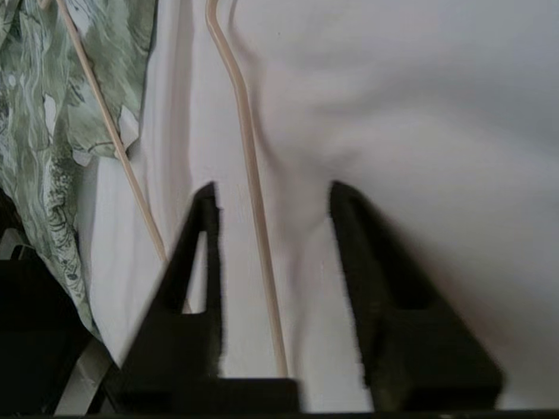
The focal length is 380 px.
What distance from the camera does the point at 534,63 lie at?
3.00 inches

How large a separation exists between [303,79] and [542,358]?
3.50 inches

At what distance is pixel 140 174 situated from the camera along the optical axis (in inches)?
8.00

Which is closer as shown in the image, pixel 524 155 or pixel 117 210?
pixel 524 155

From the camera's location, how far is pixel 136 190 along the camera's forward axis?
0.20 metres

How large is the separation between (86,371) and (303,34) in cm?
42.5

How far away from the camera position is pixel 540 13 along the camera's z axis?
74 mm

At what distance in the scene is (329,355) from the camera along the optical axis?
0.13m

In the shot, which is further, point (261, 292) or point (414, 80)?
point (261, 292)

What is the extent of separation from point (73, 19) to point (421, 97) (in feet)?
0.74

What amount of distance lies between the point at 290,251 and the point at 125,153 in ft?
0.42

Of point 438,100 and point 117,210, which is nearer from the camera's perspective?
point 438,100

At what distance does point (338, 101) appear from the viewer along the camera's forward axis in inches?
4.24

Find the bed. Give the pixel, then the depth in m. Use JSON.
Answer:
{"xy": [432, 101], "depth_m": 0.088}

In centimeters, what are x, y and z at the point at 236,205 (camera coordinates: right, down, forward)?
(-1.7, -0.1, 14.8)

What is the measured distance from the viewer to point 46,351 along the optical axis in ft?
1.39

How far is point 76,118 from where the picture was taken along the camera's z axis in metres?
0.23

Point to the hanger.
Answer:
(248, 148)

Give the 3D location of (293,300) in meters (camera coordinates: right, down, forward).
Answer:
(0.005, 0.032, 0.135)
